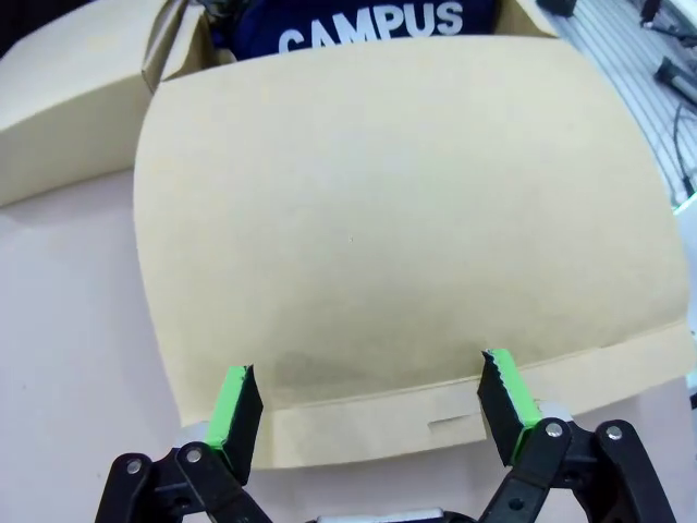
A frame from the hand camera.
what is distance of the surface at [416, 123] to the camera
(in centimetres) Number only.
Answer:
16.9
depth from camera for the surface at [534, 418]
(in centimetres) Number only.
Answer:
9.4
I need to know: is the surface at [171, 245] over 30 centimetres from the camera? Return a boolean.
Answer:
false
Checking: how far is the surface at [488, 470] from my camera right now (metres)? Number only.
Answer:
0.184
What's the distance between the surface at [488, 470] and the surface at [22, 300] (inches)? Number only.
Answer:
13.8
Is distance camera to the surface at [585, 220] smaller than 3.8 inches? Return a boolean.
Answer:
false
